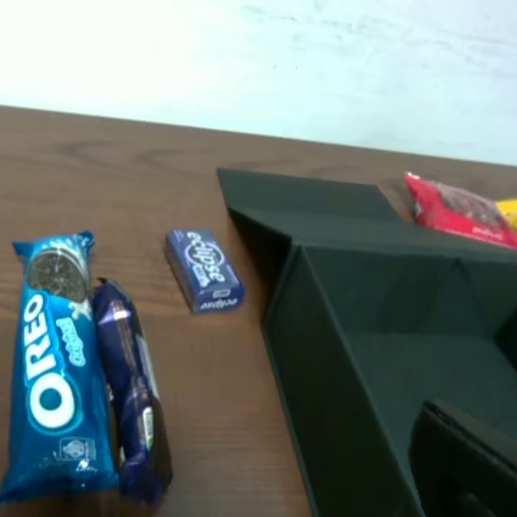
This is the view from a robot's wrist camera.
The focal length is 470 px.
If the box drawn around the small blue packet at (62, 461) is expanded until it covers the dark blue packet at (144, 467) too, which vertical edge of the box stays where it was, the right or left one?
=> left
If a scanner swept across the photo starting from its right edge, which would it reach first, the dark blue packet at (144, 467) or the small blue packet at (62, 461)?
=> the dark blue packet
